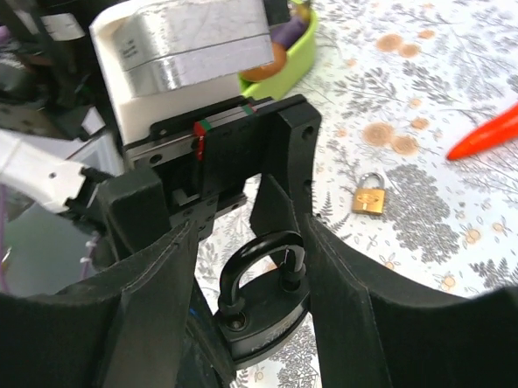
Would the carrot @ (498, 129) be in the half of this photo touching the neighbouring image if the neighbour went on the right?
1. yes 2. no
1
Which edge of the image, left or right, should be trimmed inward to remove the carrot @ (498, 129) while keeping the small brass lock @ (368, 194)?
1. right 2. left
1
